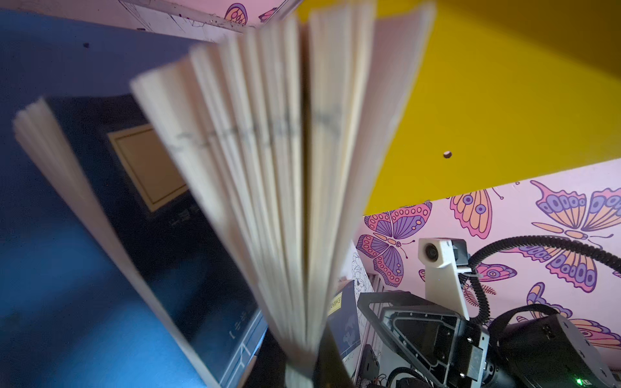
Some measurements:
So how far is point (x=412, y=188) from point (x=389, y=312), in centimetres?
About 11.9 cm.
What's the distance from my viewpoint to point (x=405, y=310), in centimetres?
22.2 cm.
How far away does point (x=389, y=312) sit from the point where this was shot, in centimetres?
Close to 21.9 cm.
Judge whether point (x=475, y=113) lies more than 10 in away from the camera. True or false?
false
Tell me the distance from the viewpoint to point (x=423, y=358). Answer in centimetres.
Point (x=423, y=358) sits about 21.4 cm away.
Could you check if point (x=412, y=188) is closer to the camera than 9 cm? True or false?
false
